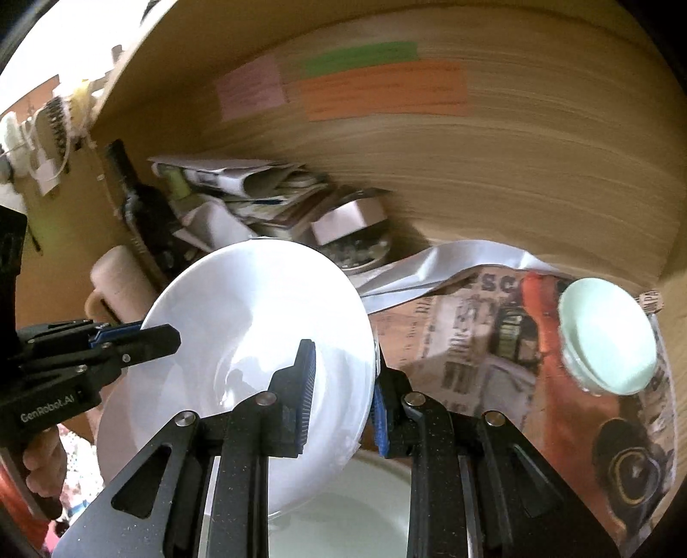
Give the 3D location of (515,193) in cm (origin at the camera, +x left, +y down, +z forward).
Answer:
(-20.6, -10.4, 23.9)

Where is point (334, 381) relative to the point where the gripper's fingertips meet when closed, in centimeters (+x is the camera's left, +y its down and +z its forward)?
(0.2, 1.6, 0.7)

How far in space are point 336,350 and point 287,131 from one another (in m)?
0.34

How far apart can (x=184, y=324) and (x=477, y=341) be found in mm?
265

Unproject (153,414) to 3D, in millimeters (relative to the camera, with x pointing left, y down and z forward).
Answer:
(109, 78, 117)

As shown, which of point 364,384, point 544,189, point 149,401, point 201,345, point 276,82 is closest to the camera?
point 364,384

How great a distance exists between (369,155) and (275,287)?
23.7 cm

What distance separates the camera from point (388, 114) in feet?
0.85

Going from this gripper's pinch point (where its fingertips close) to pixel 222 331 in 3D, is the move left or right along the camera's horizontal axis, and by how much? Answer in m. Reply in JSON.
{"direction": "left", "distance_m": 0.078}

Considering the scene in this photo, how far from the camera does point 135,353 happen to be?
0.12 meters

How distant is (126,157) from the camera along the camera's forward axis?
226mm

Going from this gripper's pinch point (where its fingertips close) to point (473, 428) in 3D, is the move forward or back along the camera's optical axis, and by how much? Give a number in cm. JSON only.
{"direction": "back", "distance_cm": 6.2}

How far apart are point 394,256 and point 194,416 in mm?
312

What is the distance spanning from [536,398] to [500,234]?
200 millimetres

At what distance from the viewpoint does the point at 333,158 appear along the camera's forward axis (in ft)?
1.11

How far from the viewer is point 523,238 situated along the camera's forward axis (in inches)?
10.45

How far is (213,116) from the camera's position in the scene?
37.8 centimetres

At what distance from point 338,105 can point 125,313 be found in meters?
0.43

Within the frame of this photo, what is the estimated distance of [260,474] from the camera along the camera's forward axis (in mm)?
52

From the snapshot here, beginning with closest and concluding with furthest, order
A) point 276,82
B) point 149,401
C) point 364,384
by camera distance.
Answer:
point 364,384
point 149,401
point 276,82

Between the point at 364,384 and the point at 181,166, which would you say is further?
the point at 181,166

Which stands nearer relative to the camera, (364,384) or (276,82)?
(364,384)

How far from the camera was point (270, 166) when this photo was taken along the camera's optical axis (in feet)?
1.07

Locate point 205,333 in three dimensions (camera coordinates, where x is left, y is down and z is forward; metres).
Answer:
(0.088, 0.033, 0.163)

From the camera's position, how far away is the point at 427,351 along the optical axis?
0.25 metres

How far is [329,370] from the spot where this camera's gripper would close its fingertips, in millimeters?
17
